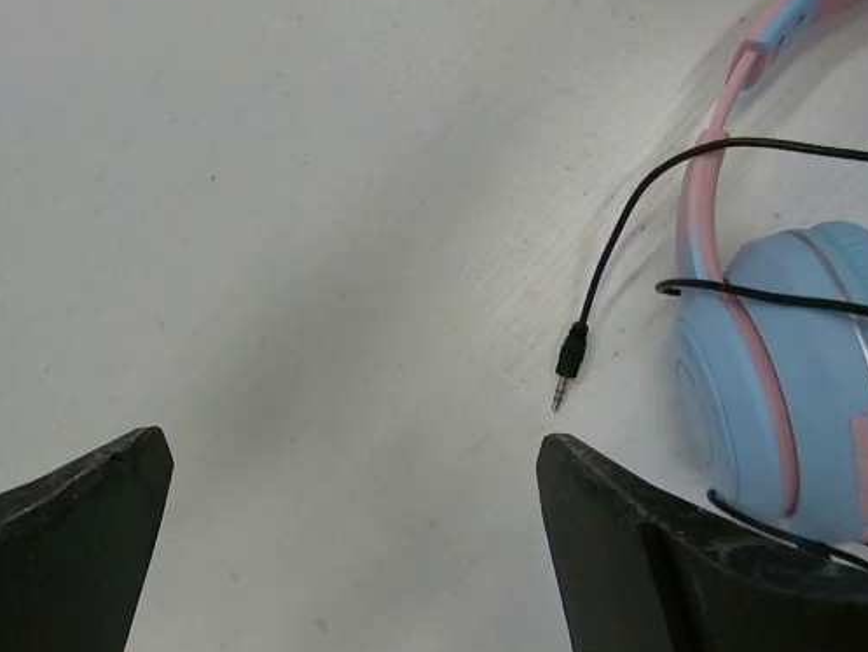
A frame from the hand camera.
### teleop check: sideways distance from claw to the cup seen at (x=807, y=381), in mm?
116 mm to the right

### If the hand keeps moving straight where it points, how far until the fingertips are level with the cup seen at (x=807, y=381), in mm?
27 mm

